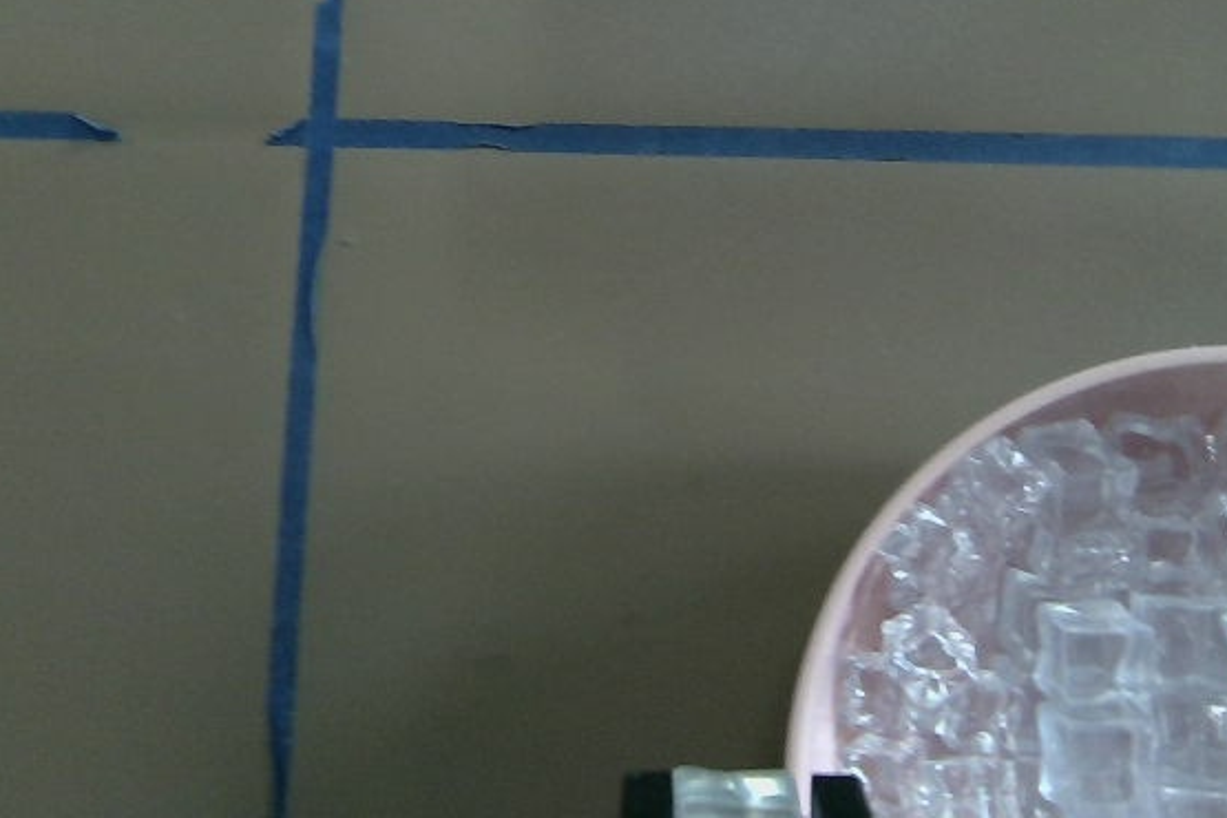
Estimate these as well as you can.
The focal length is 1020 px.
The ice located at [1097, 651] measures 3 cm across.
